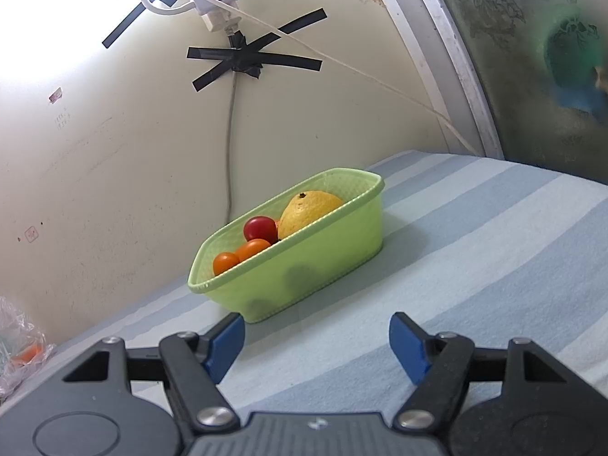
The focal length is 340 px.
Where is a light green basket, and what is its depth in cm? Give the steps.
Pixel: (309, 259)
Edges: (206, 295), (380, 195)
Span in the image = √((380 − 206)² + (295 − 195)²) = 201 px
Physical span ≈ 14.2 cm
Distance = focal length × physical span / span in the image = 340 × 14.2 / 201 = 24.0 cm
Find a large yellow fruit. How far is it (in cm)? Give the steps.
Pixel: (309, 206)
Edges: (278, 223), (330, 193)
Span in the image = √((330 − 278)² + (223 − 193)²) = 60 px
Physical span ≈ 4.8 cm
Distance = focal length × physical span / span in the image = 340 × 4.8 / 60 = 27.2 cm
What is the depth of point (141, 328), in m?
0.38
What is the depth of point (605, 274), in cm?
12.3
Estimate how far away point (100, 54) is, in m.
0.40
